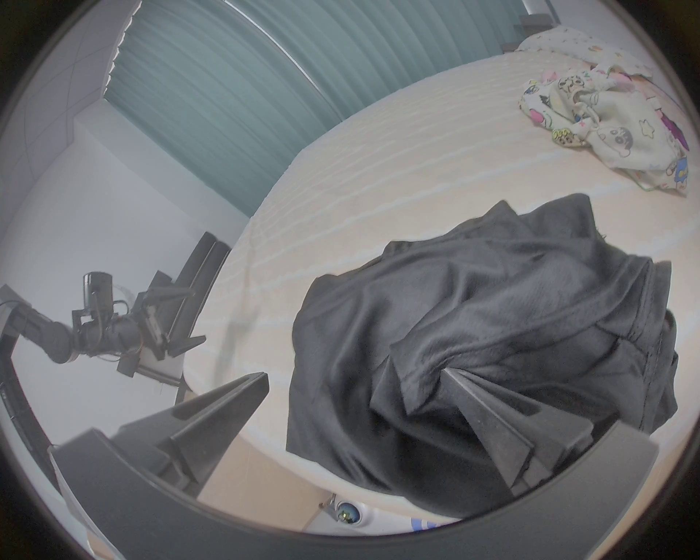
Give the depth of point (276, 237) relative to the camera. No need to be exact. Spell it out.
Forty-five centimetres
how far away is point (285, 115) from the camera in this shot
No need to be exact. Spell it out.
One hundred seventeen centimetres
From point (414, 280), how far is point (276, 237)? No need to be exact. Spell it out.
Forty centimetres
